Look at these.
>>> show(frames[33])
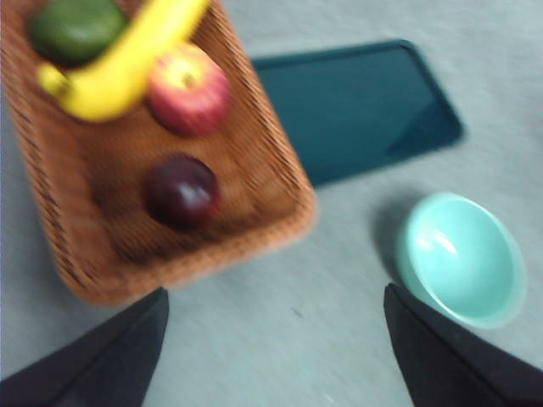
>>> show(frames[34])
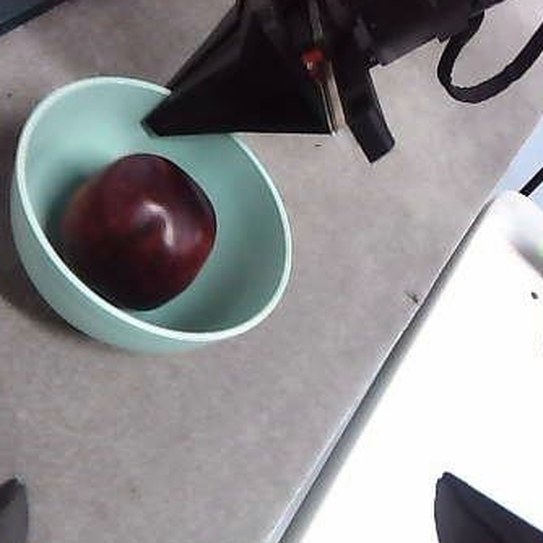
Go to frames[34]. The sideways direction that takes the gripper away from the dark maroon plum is right.
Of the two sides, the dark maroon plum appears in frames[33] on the left.
